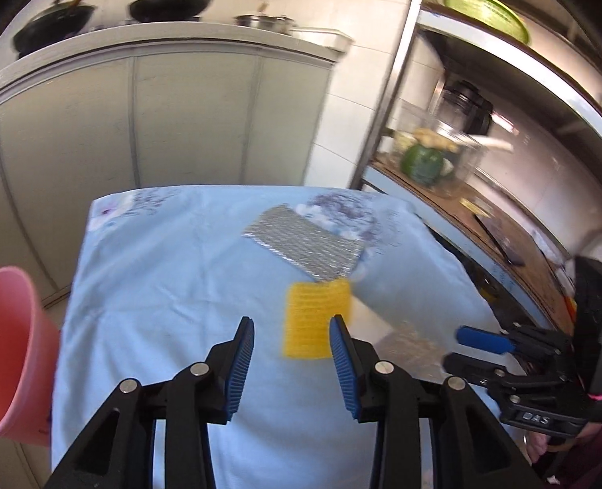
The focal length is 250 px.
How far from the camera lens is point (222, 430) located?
133 mm

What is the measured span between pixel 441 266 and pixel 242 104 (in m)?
0.730

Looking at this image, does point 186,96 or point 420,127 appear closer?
point 420,127

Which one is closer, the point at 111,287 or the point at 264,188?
the point at 111,287

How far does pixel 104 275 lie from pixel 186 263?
0.306 feet

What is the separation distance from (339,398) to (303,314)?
0.264 feet

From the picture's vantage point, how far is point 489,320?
0.270 m

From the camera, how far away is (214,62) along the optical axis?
525 mm

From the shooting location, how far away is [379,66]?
717 mm

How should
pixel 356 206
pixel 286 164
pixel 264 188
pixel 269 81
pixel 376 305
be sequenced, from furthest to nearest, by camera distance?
pixel 286 164 → pixel 269 81 → pixel 356 206 → pixel 264 188 → pixel 376 305

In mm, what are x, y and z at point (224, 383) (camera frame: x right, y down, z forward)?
(-25, 45, 68)

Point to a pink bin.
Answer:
(7, 349)

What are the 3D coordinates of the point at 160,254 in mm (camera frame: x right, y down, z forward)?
(-152, 9, 236)

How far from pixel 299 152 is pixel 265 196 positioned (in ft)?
2.577

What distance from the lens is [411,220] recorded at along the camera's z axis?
404 millimetres

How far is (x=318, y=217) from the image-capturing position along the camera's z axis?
0.355 meters

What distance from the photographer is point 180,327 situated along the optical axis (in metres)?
0.187

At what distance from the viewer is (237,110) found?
70.0 centimetres
